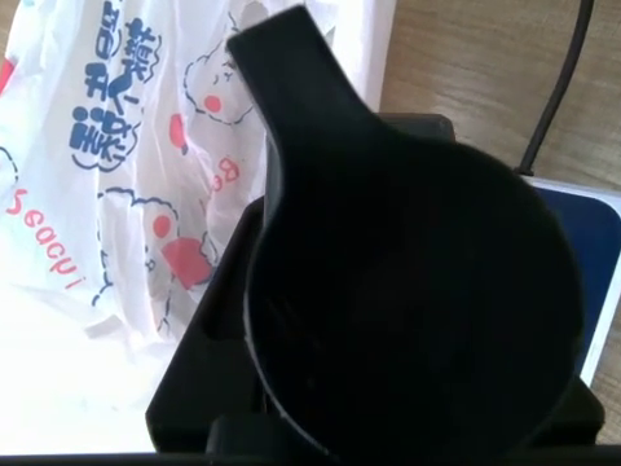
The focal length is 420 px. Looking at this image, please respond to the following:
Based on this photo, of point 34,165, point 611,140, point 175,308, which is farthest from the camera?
point 175,308

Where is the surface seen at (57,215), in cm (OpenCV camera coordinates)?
(-17.2, -1.2, 28.0)

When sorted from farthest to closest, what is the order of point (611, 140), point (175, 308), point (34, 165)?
1. point (175, 308)
2. point (34, 165)
3. point (611, 140)

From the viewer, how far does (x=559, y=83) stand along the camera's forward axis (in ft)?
0.663

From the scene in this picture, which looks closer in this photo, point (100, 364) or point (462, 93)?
point (462, 93)

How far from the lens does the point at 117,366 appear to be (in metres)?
0.282

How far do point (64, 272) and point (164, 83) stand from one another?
151 millimetres

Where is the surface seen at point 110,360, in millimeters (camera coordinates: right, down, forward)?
(-138, 87, 286)

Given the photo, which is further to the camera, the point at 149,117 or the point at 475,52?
the point at 149,117

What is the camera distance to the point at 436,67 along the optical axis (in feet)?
0.757

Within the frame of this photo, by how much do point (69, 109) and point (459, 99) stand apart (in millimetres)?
227

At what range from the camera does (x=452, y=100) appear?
223 millimetres

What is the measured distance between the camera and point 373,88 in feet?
0.772

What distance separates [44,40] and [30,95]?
0.032 m

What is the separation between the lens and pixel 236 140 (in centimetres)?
28.9

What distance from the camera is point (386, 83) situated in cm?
24.3

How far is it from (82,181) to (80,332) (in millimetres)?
104

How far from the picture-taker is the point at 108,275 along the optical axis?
312mm

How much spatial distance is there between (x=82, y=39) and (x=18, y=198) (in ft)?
0.359

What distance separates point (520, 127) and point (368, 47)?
9.2 centimetres

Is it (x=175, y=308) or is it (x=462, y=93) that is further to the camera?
(x=175, y=308)

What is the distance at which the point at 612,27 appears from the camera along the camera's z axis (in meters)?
0.198

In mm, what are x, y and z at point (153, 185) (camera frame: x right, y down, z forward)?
(-121, -37, 321)
